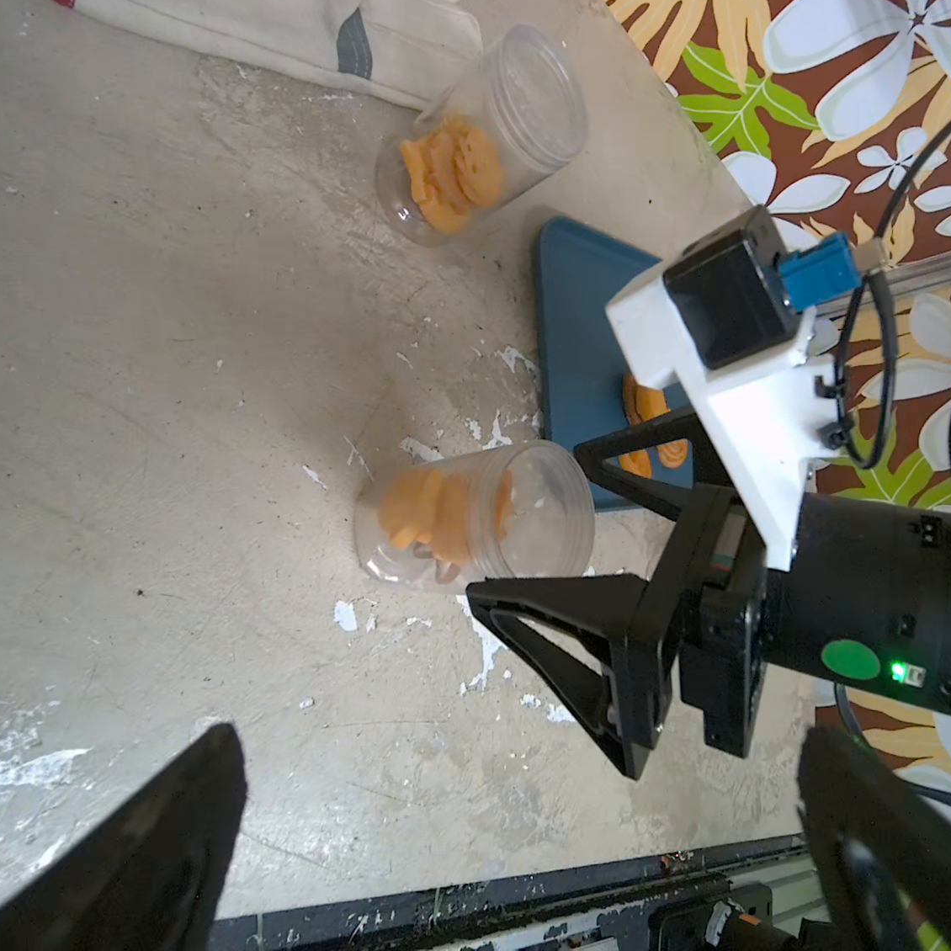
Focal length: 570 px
**To aim at the jar @ <502, 132>, where should the TCP go, across and up or down?
1. left by 1.0 cm; up by 8.9 cm
2. left by 1.0 cm; down by 8.9 cm**
1

**Please tell me the depth of the jar @ <502, 132> as seen from the camera.
1. 44.9 cm
2. 27.3 cm**
2

